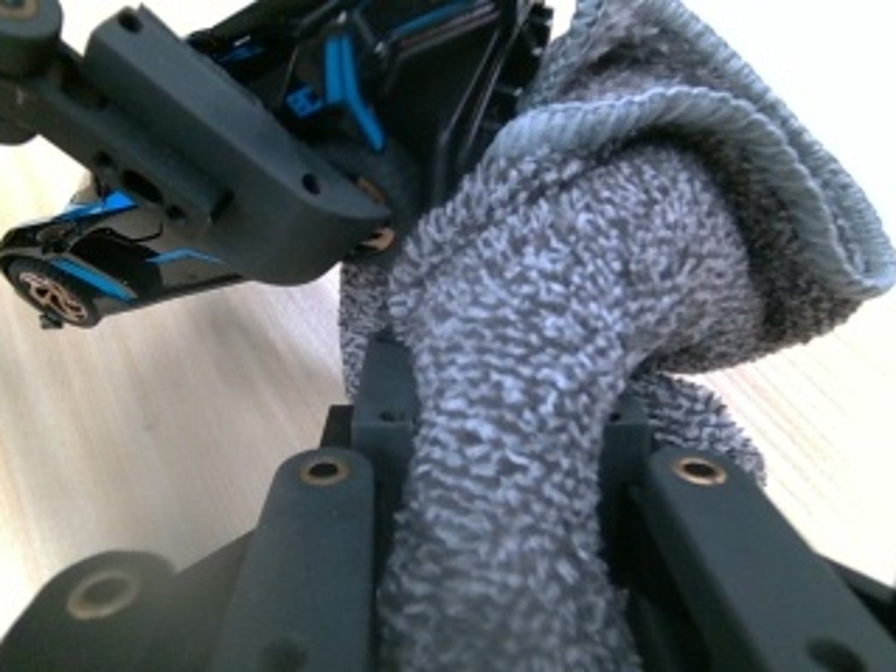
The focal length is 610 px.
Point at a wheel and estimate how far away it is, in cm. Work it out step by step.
Pixel: (51, 288)
Edge pixels: (10, 269), (99, 318)
Size in the image = √((99 - 10)² + (318 - 269)²) = 102 px
Real size ≈ 2.2 cm
Depth = focal length × real size / size in the image = 610 × 2.2 / 102 = 13.2 cm
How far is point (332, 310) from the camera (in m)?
0.21
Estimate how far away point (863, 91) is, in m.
0.26
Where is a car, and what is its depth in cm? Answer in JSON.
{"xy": [389, 60], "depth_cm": 8.1}
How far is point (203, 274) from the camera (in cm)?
13.2
